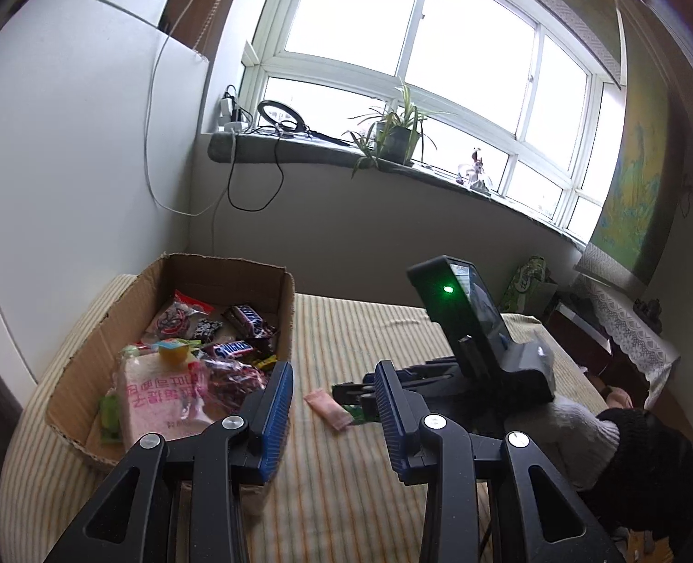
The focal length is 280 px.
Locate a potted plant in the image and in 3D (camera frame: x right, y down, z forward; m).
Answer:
(397,132), at (0.137, -0.395, 0.671)

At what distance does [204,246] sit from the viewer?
27.64 inches

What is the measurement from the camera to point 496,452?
0.061m

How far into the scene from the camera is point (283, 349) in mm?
241

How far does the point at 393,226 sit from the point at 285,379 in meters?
0.718

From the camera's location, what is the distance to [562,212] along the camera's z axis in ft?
5.438

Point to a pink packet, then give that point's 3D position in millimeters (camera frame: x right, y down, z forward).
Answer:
[164,395], at (-125, 77, 155)

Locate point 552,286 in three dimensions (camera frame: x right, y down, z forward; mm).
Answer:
(790, 9, 884)

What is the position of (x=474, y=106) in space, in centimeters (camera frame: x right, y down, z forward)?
(75.0, -102.0, 130.4)

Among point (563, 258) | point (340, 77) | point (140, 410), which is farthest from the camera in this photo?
point (340, 77)

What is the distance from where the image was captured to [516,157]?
1.444 meters

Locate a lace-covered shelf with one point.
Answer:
(635, 330)

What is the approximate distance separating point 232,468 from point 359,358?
0.264m

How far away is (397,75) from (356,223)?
1012 mm

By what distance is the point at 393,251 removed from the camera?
81.4 cm

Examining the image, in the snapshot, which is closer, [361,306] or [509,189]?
[361,306]

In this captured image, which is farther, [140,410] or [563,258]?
[563,258]

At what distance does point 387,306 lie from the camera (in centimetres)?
43.2

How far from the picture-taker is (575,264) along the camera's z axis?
98.0 cm

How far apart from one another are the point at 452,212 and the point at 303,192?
43.2cm
